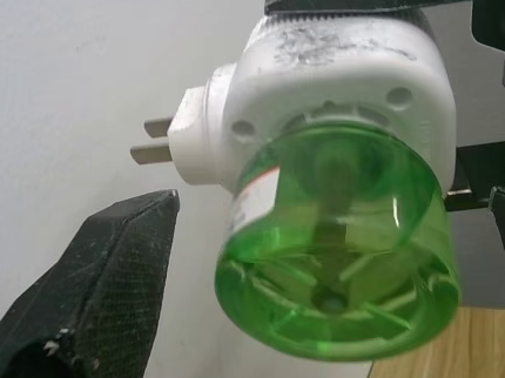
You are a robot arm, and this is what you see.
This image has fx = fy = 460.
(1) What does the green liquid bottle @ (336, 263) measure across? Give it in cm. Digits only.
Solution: 3.8
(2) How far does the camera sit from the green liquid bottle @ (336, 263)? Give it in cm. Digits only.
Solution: 7.7
